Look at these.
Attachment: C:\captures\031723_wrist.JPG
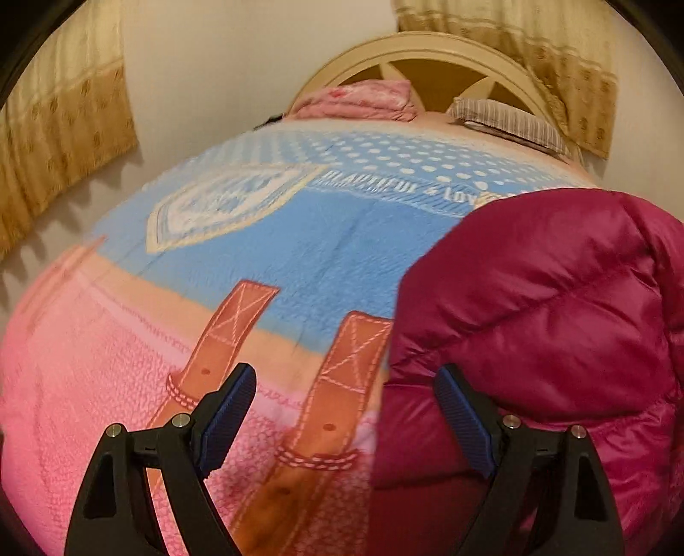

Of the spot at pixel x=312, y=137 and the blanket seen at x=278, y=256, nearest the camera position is the blanket seen at x=278, y=256.
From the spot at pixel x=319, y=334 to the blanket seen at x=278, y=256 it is 113 mm.
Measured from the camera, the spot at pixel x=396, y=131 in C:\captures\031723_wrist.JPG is 765 mm away.
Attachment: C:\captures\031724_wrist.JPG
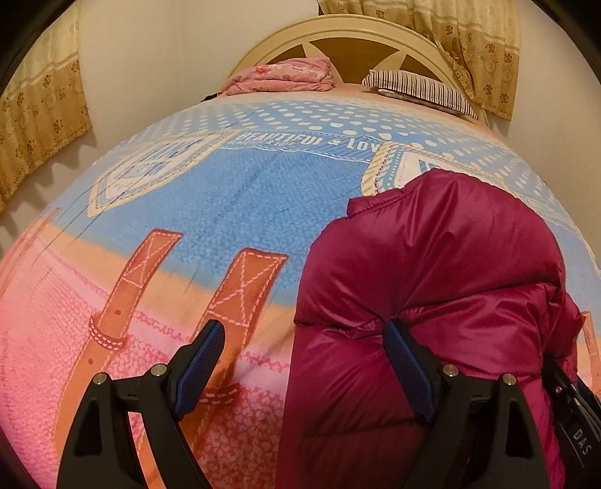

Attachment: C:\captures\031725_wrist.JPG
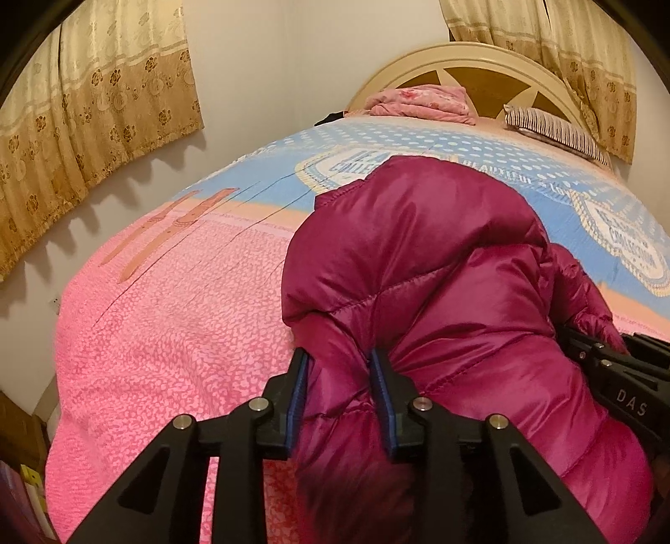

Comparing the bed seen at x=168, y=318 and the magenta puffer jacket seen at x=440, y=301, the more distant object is the bed.
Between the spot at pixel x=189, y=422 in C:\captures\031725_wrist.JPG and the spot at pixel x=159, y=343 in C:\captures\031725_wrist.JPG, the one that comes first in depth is the spot at pixel x=189, y=422 in C:\captures\031725_wrist.JPG.
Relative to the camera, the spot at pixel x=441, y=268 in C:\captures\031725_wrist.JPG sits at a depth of 111 mm.
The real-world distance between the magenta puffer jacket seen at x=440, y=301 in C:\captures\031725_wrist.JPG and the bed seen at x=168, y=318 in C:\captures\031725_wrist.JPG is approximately 233 mm.
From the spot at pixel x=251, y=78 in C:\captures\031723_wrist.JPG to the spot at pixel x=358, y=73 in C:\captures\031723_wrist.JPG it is 837 mm.
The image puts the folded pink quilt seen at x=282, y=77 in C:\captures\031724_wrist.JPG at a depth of 891 mm.
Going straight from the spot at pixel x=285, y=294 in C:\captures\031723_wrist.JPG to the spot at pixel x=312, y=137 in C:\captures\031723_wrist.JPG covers 674 mm.
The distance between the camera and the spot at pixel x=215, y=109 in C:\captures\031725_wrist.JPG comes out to 1142 mm.
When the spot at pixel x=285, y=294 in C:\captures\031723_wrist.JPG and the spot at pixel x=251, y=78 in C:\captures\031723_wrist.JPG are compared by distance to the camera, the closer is the spot at pixel x=285, y=294 in C:\captures\031723_wrist.JPG.
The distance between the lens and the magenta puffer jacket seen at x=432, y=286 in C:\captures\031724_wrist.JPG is 102 mm.
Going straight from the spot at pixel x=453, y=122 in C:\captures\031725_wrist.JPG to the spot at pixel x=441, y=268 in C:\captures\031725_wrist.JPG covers 1255 mm.
